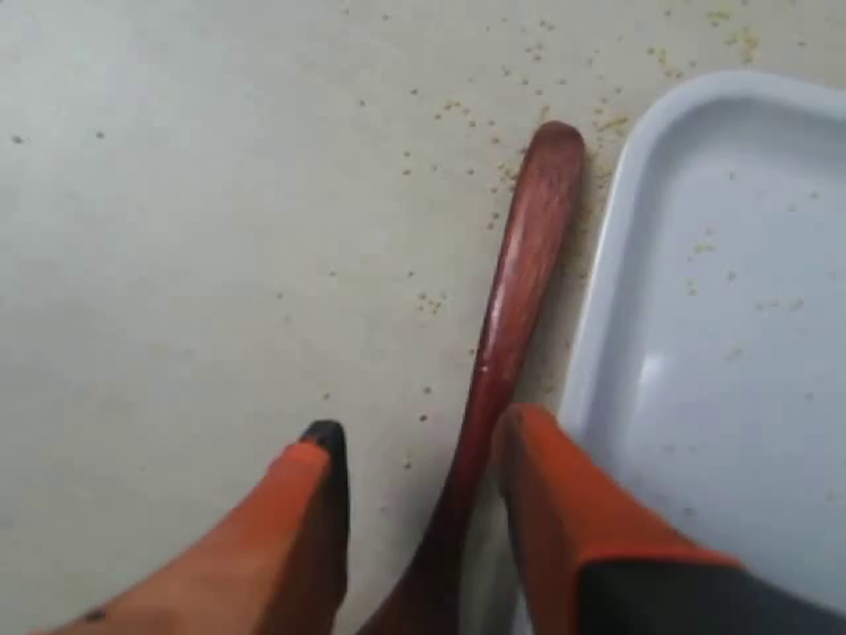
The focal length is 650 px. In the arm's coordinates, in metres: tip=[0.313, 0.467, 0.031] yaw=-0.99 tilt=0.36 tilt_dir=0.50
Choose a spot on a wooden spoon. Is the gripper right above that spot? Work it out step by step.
Wooden spoon: at (421, 605)
Where the gripper would land: (419, 429)
Gap right in the picture ~ 0.001 m
Gap up in the picture ~ -0.038 m
Picture right, in the arm's axes = (cos(yaw), sin(yaw)) = (cos(-0.99), sin(-0.99)) = (0.549, -0.836)
Picture up, in the arm's axes = (-sin(yaw), cos(yaw)) = (0.836, 0.549)
Move = gap right * picture right + gap up * picture up = 0.001 * (0.549, -0.836) + (-0.038) * (0.836, 0.549) = (-0.031, -0.022) m
New position = tip + move = (0.313, 0.467) + (-0.031, -0.022) = (0.282, 0.445) m
Length of the move = sqrt((-0.031)**2 + (-0.022)**2) = 0.038 m
Lined up (within 0.02 m)? 0.038 >= 0.02, so no
